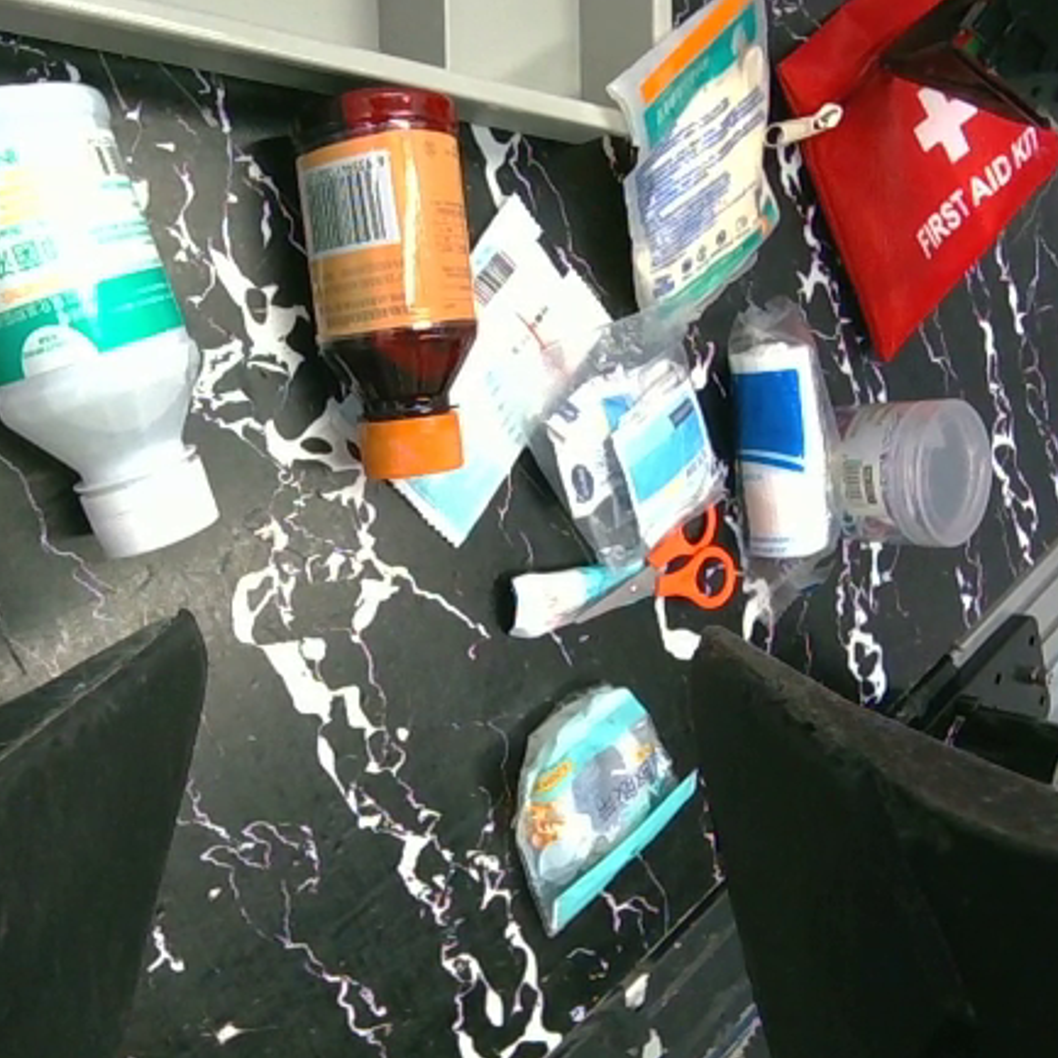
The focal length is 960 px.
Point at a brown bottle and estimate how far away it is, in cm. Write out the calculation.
Pixel: (379, 169)
Edges: (371, 88), (410, 475)
Size in the image = sqrt((410 - 371)**2 + (475 - 88)**2) = 389 px
Physical size ~ 9.8 cm
Distance = focal length * physical size / size in the image = 960 * 9.8 / 389 = 24.2 cm
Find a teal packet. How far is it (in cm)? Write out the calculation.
Pixel: (602, 792)
Edges: (522, 857), (653, 725)
Size in the image = sqrt((653 - 522)**2 + (857 - 725)**2) = 186 px
Physical size ~ 6.7 cm
Distance = focal length * physical size / size in the image = 960 * 6.7 / 186 = 34.6 cm
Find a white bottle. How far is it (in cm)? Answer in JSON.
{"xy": [15, 174], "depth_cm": 18.9}
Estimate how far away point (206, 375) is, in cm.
25.8
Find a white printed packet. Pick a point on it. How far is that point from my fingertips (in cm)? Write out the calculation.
Where the fingertips would meet: pixel (439, 647), depth ~ 14.9 cm
White printed packet: pixel (695, 96), depth ~ 31.3 cm
Forward = object depth - fingertip depth = 31.3 - 14.9 = 16.4 cm
Right of the fingertips ~ 8.2 cm
Down from the fingertips ~ -16.0 cm
Total distance = sqrt(forward**2 + right**2 + down**2) = sqrt(16.4**2 + 8.2**2 + (-16.0)**2) = 24.3 cm
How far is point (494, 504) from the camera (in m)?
0.316
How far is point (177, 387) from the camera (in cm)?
21.5
